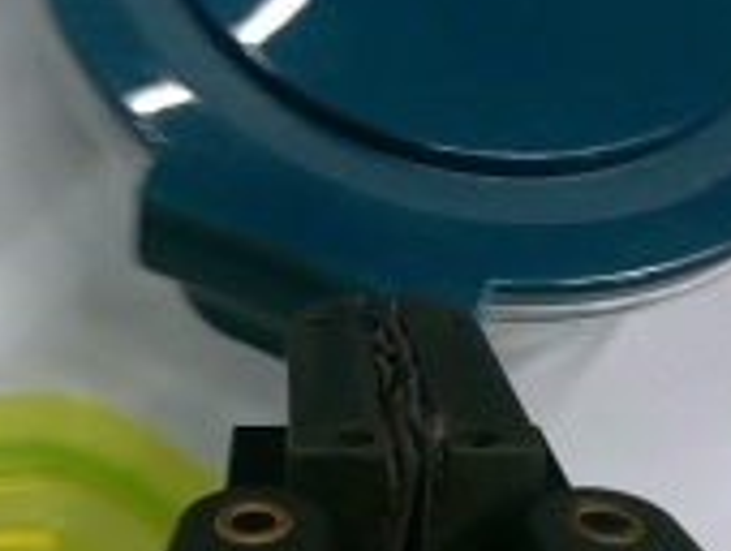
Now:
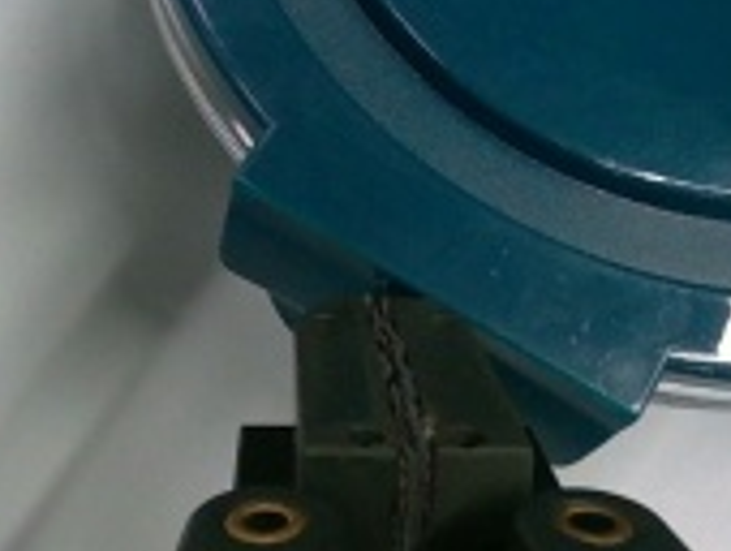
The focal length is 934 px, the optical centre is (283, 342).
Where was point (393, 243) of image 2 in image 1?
moved
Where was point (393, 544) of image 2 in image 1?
on the gripper
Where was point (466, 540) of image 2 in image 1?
on the gripper
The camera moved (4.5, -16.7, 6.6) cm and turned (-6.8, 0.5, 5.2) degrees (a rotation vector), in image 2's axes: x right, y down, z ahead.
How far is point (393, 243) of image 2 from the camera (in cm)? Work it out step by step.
Same point in image 1: it moved, so can't triangulate
Estimated depth ≈ 9.7 cm
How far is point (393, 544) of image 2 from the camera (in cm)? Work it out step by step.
Same point in image 1: it moves with the camera, so can't triangulate
Estimated depth ≈ 7.8 cm
